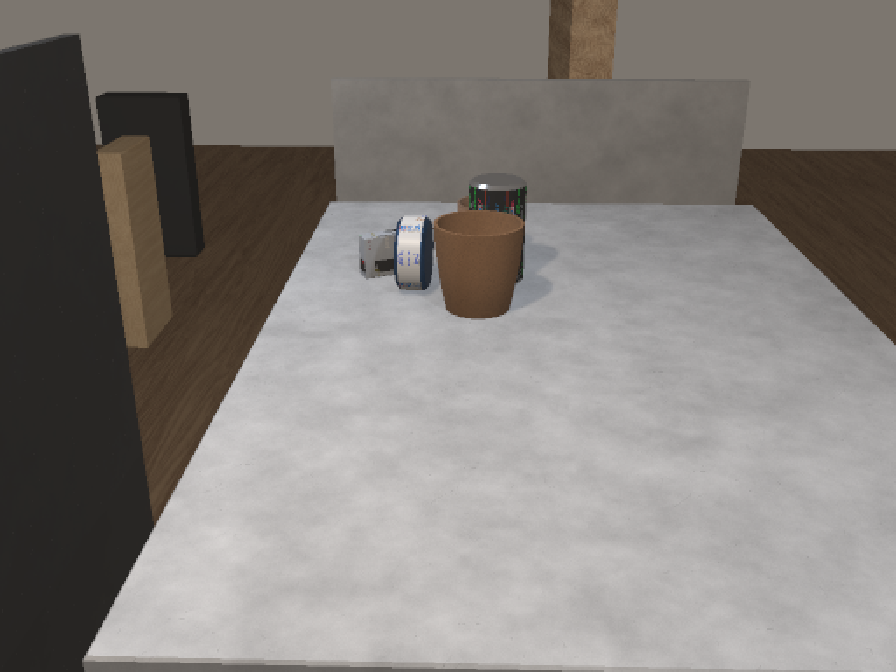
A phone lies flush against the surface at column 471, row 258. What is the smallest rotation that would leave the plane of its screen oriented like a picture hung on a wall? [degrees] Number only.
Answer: 6
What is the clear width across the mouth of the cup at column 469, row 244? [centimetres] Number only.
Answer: 9.0
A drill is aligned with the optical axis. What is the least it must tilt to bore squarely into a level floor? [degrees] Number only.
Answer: 66
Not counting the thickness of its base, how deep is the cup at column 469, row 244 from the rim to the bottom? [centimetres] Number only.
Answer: 9.1
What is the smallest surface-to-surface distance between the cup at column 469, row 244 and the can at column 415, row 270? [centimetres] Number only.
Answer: 1.7
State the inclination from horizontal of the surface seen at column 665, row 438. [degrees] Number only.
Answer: 0
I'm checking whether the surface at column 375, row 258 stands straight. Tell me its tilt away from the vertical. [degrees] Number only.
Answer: 0
